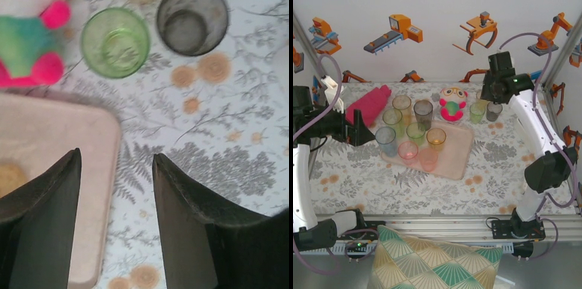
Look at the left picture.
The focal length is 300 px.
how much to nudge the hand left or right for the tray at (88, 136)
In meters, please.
left by 0.041 meters
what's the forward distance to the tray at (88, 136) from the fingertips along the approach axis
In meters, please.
0.158 meters
